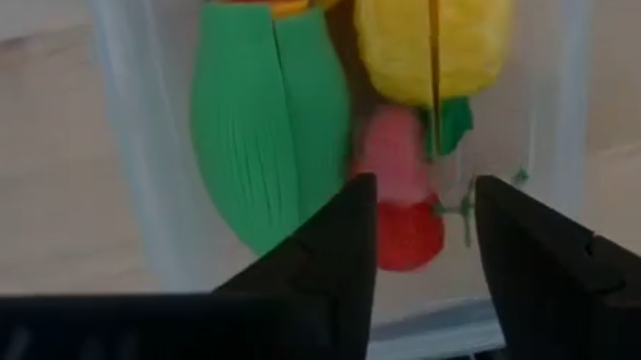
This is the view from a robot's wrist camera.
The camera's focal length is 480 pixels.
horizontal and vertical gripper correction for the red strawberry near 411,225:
0.0 inches left and 1.2 inches down
